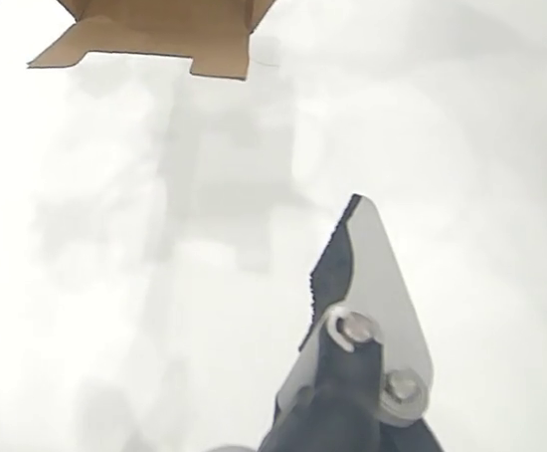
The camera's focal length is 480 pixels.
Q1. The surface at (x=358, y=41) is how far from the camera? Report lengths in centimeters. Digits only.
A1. 42.1

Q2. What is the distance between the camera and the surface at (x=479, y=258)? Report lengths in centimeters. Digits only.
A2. 31.2

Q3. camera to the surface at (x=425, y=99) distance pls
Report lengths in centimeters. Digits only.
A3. 38.4

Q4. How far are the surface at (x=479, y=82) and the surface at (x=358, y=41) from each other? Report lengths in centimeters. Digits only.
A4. 9.2

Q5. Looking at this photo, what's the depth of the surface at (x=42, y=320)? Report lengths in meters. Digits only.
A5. 0.270

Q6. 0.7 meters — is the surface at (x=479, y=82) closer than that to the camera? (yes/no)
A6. yes

